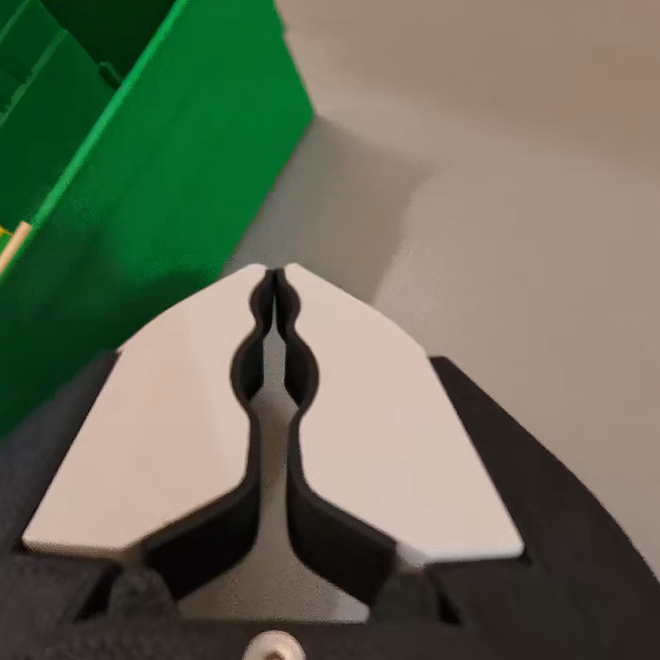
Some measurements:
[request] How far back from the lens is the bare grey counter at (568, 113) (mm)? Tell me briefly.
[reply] Measured from the camera, the bare grey counter at (568, 113) is 220 millimeters away.
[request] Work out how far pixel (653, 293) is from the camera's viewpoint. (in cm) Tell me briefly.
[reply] The depth of pixel (653, 293) is 18.5 centimeters.
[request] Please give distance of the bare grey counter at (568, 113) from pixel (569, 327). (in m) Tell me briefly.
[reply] The estimated distance from pixel (569, 327) to the bare grey counter at (568, 113) is 0.092 meters.
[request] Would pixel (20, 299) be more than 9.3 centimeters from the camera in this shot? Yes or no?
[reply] yes
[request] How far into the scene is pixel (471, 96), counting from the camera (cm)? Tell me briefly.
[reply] Pixel (471, 96) lies at roughly 24.2 centimeters from the camera.
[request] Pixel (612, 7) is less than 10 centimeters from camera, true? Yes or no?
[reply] no
